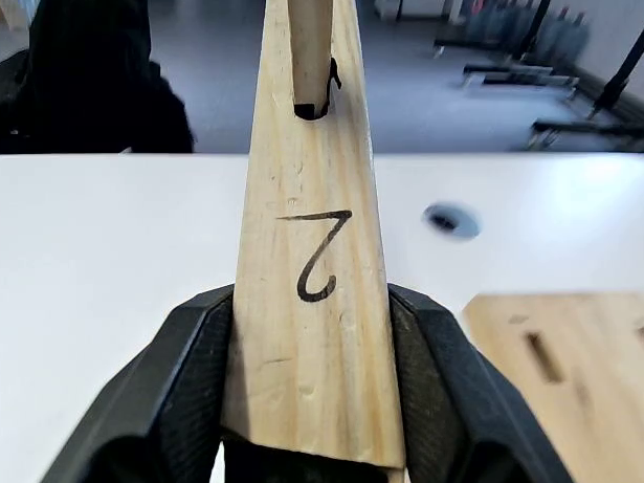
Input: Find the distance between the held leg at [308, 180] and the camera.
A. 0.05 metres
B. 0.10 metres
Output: B
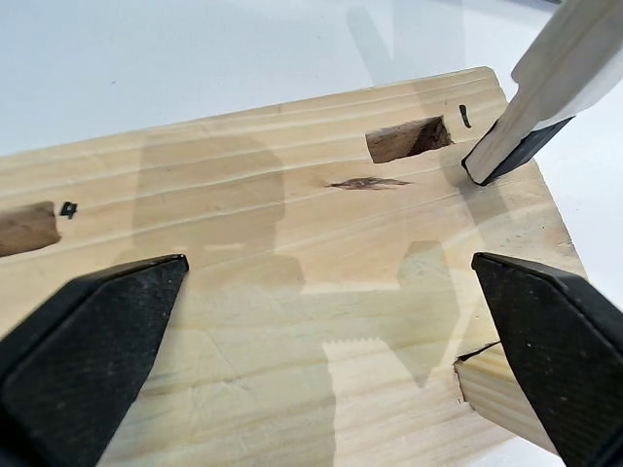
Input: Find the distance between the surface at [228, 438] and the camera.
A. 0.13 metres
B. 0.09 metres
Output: B
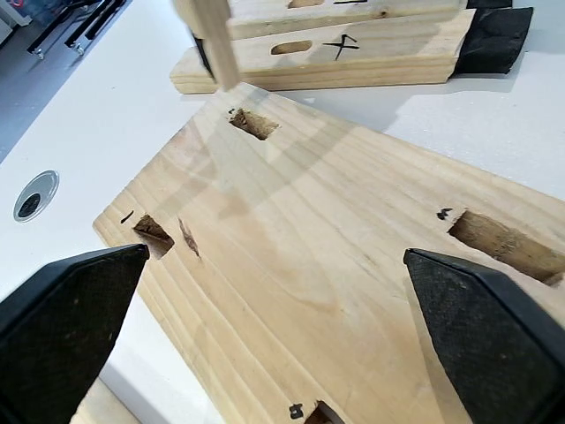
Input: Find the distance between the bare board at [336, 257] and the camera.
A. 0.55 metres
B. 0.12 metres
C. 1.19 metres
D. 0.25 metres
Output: B
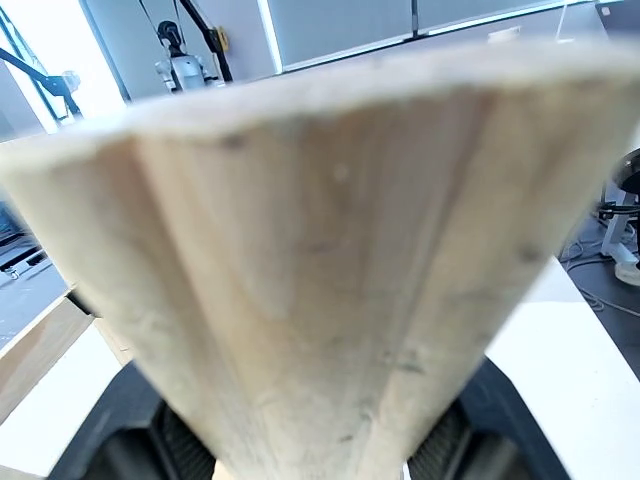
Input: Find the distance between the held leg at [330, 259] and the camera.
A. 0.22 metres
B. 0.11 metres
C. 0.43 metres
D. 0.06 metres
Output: D
